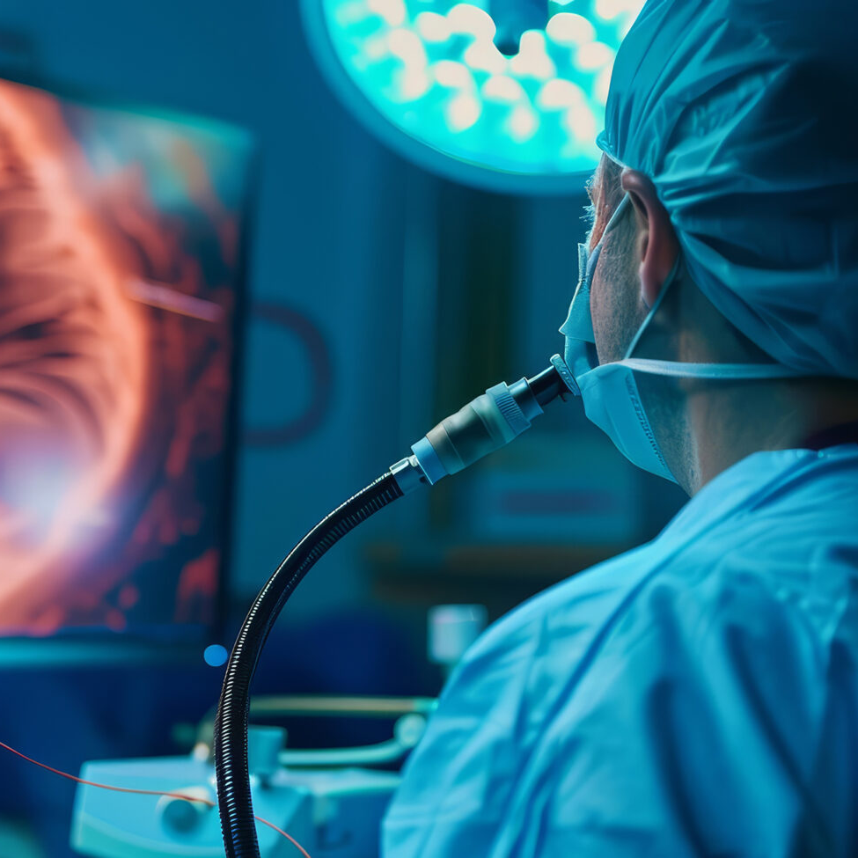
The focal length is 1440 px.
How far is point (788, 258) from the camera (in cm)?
55.8
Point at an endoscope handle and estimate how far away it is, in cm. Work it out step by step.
Position in the image: (485, 424)
Edges: (397, 479), (569, 370)
Apparent size = √((569 - 397)² + (479 - 370)²) = 204 px
Actual size ≈ 9.9 cm
Distance = focal length × actual size / apparent size = 1440 × 9.9 / 204 = 69.9 cm
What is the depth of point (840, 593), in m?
0.50
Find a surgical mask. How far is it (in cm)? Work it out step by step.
Position in the image: (620, 380)
Edges: (580, 245), (674, 479)
Apparent size = √((674 - 580)² + (479 - 245)²) = 252 px
Actual size ≈ 11.8 cm
Distance = focal length × actual size / apparent size = 1440 × 11.8 / 252 = 67.4 cm
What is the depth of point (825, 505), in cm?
53.9
